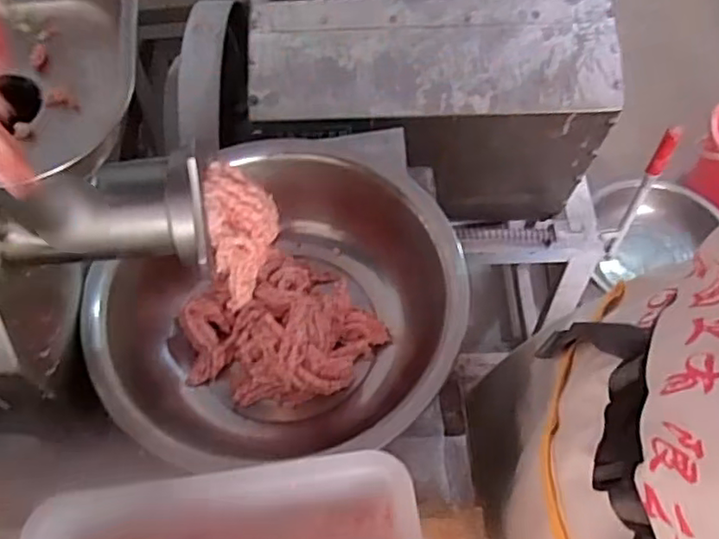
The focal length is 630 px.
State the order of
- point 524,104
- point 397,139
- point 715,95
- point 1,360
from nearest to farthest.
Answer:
point 1,360
point 397,139
point 524,104
point 715,95

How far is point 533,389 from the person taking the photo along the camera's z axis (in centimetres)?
59.4

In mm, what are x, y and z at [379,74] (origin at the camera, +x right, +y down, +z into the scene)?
(28, -277, 896)

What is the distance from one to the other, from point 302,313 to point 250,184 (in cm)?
18.7

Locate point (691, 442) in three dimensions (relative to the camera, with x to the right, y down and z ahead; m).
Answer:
(0.151, 0.079, 0.292)

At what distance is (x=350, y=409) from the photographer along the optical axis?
25.67 inches

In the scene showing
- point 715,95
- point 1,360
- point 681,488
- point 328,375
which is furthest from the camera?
point 715,95

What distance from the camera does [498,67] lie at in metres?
0.896

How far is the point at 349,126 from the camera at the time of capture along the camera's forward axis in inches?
34.74

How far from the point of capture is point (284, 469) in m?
0.464

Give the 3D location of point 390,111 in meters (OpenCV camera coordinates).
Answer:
(0.042, -0.220, 0.879)

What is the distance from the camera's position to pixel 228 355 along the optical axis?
0.679 m

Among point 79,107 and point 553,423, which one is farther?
point 553,423

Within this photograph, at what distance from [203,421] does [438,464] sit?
0.234 metres

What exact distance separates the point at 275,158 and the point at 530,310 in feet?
3.641

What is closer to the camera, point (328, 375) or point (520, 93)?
point (328, 375)

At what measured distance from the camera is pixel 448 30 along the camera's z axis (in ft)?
2.980

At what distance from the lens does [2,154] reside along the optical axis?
0.615 ft

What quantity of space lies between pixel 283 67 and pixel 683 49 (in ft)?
5.603

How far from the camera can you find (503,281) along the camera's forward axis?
1.627 metres

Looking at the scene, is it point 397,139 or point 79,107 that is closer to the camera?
point 79,107

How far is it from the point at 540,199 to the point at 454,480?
2.177 feet

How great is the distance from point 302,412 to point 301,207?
229mm
